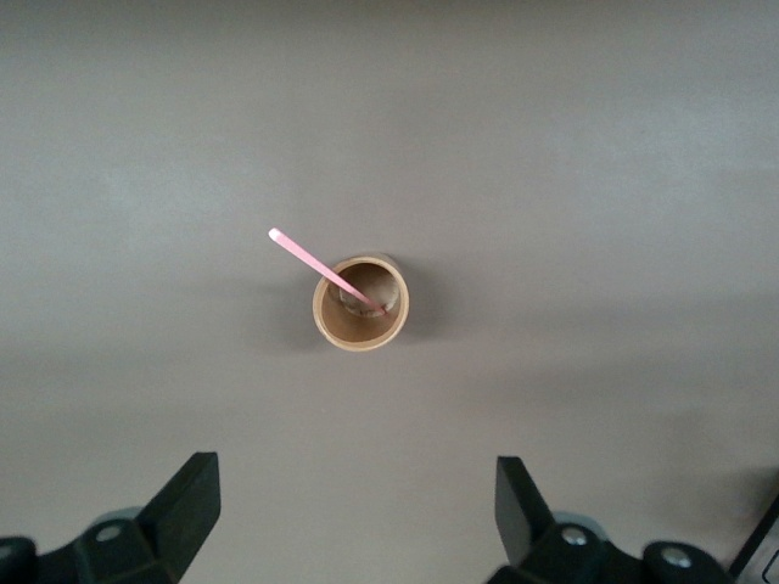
Sideways, where's the tan cup compared to the fingertips? Use inches.
Answer:
left: 0.9 in
How much reach is still needed along the approach axis to get level with the tan cup? Use inches.
Answer:
11.8 in
